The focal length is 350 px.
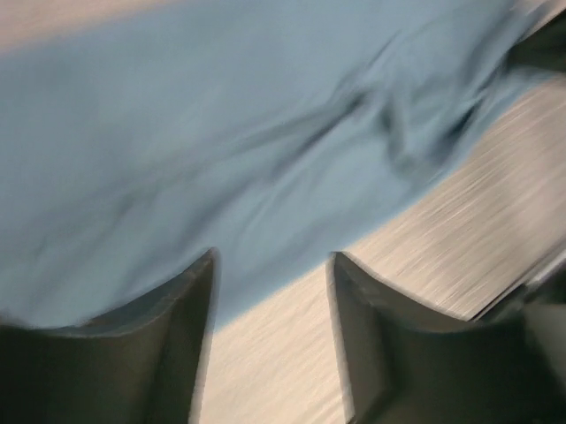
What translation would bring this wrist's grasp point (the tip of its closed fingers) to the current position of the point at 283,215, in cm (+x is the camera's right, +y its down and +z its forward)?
(0.3, -1.7, 14.0)

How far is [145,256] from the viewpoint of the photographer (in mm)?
250

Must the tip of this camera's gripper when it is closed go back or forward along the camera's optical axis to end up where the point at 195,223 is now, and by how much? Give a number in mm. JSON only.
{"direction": "forward", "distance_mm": 114}

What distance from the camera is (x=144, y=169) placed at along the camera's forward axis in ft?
0.812

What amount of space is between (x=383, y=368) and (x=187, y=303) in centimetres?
5.8

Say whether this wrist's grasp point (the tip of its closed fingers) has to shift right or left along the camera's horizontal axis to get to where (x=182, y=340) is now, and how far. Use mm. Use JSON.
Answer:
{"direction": "left", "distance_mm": 25}

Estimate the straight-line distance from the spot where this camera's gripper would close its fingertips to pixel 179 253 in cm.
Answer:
13.3

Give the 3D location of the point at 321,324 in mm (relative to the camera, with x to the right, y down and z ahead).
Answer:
(33, 98, 308)

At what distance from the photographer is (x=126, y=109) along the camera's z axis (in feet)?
0.791

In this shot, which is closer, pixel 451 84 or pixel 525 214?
pixel 451 84

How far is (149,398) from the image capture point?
73 millimetres

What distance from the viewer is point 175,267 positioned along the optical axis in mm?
259

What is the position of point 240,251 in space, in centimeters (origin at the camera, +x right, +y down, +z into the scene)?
(-3.4, 3.0, 27.7)

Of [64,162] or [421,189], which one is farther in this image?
[421,189]

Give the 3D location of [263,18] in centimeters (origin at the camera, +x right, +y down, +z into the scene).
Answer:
(-1.6, -15.7, 27.5)

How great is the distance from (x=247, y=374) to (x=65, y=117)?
0.234m

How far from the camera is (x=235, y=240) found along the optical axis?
275mm

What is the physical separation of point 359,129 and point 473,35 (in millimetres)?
179

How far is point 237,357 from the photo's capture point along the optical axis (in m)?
0.280

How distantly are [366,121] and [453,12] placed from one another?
15.9cm

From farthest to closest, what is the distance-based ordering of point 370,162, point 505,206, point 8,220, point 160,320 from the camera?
1. point 505,206
2. point 370,162
3. point 8,220
4. point 160,320

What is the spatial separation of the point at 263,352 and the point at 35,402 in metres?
0.261

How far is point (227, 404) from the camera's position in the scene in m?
0.278

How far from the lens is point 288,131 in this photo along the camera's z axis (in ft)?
0.945

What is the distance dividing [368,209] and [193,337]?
0.787ft

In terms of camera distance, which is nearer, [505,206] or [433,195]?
[433,195]

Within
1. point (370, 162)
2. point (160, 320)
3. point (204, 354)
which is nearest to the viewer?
point (160, 320)
